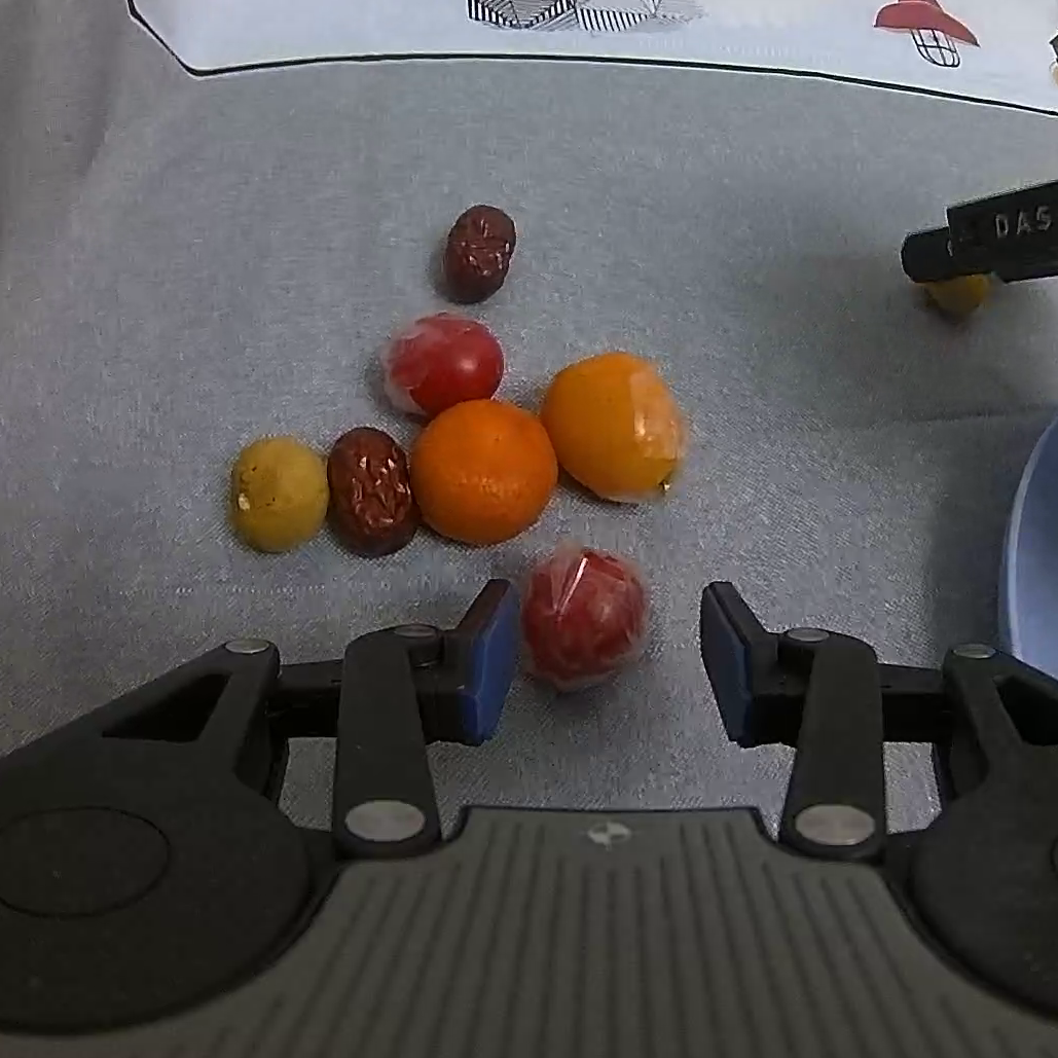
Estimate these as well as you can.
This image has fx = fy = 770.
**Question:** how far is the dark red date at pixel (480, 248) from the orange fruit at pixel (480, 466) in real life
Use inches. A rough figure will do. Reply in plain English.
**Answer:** My estimate is 3 inches.

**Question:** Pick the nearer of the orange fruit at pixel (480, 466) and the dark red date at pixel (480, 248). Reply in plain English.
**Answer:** The orange fruit is closer.

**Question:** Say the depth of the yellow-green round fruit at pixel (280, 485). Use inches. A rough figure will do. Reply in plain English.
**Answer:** Approximately 7 inches.

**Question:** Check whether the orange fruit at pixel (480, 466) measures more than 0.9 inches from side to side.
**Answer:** yes

